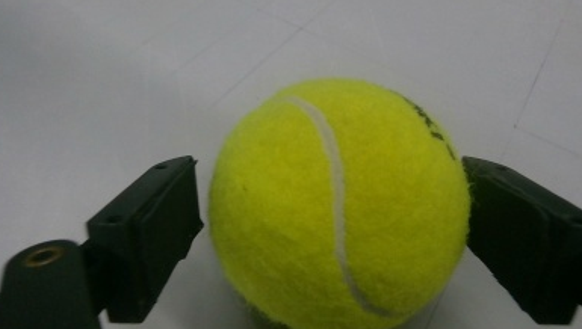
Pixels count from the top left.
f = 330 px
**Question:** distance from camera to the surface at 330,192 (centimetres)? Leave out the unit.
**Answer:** 6.7

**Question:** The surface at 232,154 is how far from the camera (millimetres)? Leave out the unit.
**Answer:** 69

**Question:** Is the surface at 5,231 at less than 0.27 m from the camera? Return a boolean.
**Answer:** true

